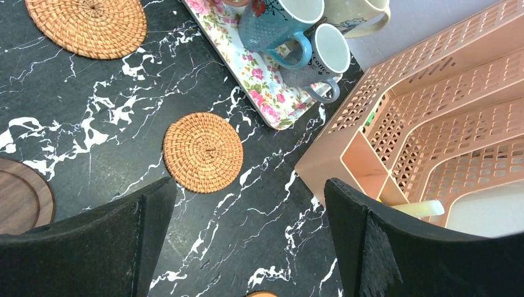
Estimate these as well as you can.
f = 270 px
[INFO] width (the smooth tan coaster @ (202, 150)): 4 inches
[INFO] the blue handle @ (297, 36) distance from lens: 13 inches
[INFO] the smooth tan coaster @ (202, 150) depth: 13 inches
